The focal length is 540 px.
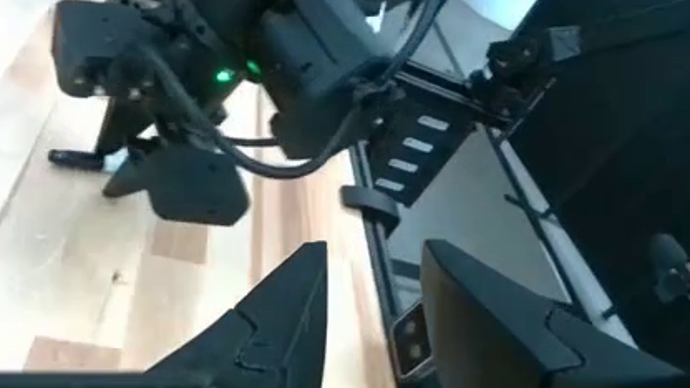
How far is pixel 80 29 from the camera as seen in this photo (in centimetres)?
29.3

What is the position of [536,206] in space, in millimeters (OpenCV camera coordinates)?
(918, 58, 2606)

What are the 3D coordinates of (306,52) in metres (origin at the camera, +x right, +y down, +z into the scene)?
(-0.020, -0.071, 0.267)

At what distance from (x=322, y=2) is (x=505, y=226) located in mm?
2205

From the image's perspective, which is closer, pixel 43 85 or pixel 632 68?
pixel 43 85

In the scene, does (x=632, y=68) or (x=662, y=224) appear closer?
(x=662, y=224)

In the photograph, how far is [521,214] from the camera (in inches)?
98.45

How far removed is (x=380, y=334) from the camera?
412 millimetres

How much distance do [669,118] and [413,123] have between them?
5.810ft

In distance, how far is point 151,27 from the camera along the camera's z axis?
314 millimetres

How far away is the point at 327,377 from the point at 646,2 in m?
2.48

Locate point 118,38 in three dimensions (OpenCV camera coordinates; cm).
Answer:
(-12.9, -8.9, 29.9)

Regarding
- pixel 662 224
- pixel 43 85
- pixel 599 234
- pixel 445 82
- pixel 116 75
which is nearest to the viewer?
pixel 116 75

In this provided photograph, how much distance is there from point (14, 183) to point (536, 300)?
1.216ft

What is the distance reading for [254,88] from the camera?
57.7cm

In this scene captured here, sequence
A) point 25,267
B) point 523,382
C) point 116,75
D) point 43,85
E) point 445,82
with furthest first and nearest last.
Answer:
point 445,82, point 43,85, point 25,267, point 116,75, point 523,382

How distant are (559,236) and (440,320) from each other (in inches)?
99.79

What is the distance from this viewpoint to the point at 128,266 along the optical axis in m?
0.35

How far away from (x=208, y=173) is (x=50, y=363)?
136mm

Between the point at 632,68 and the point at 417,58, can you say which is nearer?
the point at 417,58

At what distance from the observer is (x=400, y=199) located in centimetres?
85.4

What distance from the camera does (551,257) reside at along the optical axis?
2368 mm

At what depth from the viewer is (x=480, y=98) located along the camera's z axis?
0.79 meters
